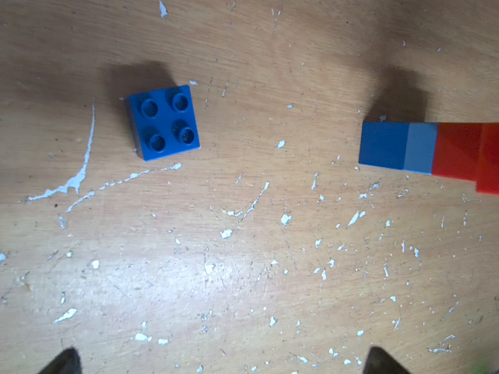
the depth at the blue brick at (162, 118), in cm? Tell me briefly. It's 15.5 cm away.
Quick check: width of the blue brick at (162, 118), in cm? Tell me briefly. I'd put it at 3.4 cm.
